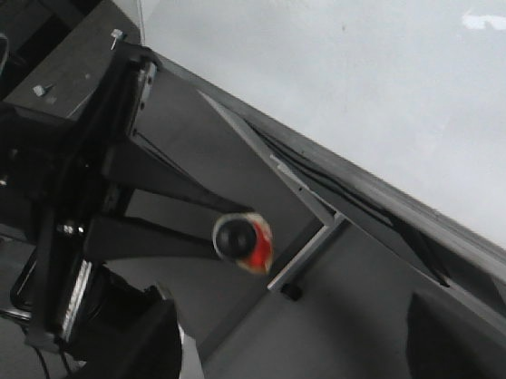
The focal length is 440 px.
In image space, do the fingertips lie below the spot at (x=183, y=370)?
no
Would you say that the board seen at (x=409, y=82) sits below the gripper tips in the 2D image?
no
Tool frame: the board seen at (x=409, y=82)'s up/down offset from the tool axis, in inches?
1.8 up
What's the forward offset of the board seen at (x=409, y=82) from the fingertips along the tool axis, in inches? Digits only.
8.1
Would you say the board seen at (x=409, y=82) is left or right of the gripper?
right
